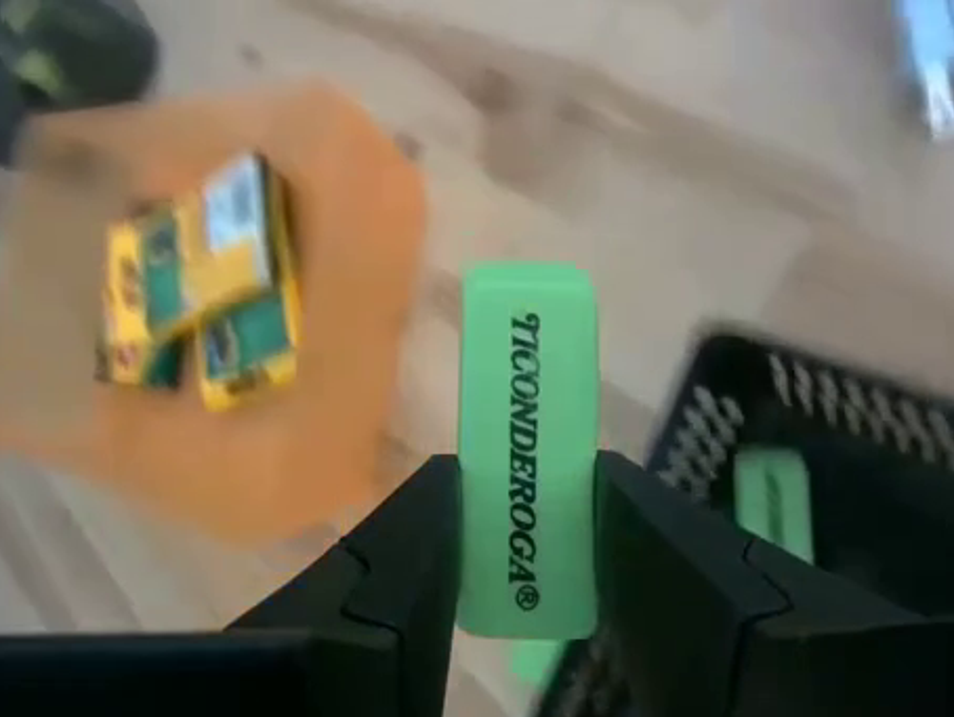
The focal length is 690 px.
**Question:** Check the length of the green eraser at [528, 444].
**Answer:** About 5.6 cm

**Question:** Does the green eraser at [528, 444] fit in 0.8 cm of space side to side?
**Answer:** No

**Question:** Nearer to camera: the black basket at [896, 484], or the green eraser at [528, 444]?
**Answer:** The green eraser

